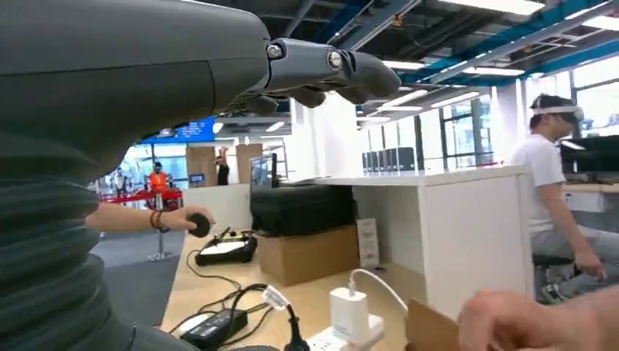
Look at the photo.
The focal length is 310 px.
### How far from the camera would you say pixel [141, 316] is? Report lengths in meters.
2.311 m

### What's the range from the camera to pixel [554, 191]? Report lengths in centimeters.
154.4 cm

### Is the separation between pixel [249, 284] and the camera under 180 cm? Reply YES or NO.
YES

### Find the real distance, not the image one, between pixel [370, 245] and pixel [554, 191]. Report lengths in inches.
49.8 in

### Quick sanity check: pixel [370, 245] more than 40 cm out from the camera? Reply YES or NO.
YES

